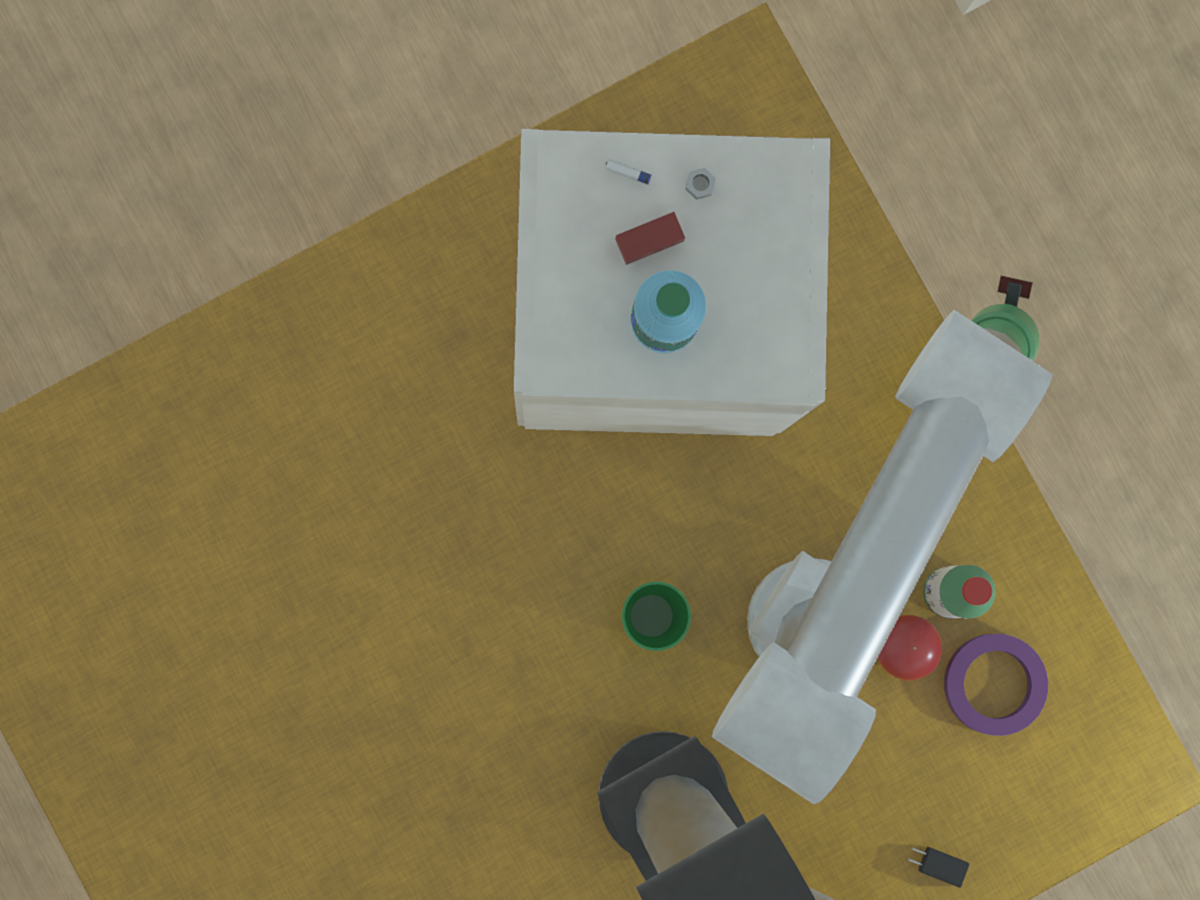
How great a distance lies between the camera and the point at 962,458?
2193mm

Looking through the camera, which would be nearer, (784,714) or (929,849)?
(784,714)

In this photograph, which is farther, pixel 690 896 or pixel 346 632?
pixel 346 632

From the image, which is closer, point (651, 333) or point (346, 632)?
point (651, 333)

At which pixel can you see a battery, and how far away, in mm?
(628, 171), 2147 mm

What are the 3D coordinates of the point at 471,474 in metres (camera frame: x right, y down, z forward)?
(-0.144, 0.028, 2.538)

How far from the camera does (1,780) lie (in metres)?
3.233

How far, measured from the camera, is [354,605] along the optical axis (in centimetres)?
252.4

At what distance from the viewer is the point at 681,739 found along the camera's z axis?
2.489m

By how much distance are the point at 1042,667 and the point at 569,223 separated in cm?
78.4

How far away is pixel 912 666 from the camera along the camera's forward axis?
8.115ft

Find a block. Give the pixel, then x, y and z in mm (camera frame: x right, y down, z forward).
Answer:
[650,238], at (48, -200, 2130)

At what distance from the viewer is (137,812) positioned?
2.502 meters

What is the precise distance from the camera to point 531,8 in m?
3.331

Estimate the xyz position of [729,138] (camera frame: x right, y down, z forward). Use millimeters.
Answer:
(124, -298, 2163)

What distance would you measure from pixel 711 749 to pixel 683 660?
10.4 cm

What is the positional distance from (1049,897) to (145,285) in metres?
1.583

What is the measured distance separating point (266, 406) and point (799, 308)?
0.688 metres

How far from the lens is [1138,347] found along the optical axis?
10.892 feet
